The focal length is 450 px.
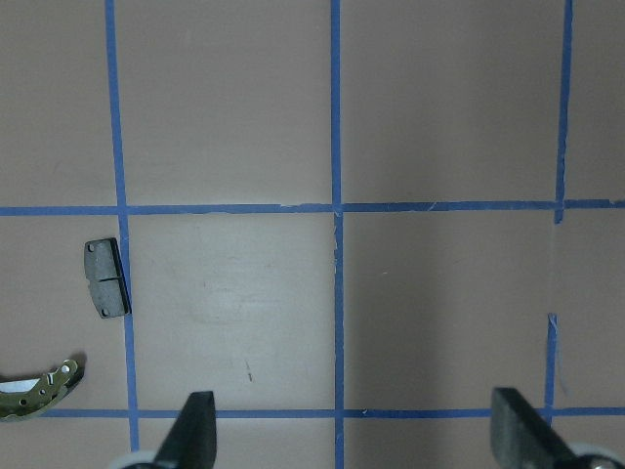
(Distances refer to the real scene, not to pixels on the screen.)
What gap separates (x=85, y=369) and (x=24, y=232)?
171 mm

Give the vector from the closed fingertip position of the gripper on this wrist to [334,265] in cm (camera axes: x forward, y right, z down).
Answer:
(34.6, 0.9, -2.5)

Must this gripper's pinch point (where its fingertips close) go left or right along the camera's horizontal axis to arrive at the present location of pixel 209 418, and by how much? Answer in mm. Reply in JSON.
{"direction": "left", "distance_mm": 45}

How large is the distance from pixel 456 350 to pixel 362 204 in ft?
0.65

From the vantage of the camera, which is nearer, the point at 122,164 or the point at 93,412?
the point at 122,164

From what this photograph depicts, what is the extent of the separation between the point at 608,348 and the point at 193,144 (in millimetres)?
518

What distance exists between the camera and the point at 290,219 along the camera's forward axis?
50.1 cm

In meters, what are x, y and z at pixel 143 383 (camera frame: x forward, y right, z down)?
(0.525, -0.199, 0.171)

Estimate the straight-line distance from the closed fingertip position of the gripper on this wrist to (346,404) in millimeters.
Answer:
388

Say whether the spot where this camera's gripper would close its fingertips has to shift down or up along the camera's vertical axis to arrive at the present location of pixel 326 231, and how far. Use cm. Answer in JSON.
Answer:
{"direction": "up", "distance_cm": 6.3}

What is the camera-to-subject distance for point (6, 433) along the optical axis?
53.5cm

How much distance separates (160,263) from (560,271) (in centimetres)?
44.6

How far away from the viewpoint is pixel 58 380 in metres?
0.51

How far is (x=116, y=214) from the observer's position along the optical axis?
50.4 cm

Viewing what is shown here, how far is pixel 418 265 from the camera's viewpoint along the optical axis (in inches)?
19.85

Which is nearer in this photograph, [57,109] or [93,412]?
[57,109]

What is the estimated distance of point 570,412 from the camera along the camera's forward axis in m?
0.52

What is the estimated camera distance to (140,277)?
0.51 meters

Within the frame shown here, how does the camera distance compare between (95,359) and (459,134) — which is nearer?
(459,134)

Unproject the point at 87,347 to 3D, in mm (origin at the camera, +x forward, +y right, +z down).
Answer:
(522, -262, 128)

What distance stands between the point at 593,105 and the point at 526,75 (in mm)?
78

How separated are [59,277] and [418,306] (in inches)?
16.06

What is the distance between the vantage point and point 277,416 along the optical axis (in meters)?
0.53

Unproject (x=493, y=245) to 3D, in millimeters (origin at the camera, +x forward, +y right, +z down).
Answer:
(500, 197, 10)

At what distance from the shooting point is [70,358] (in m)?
0.52
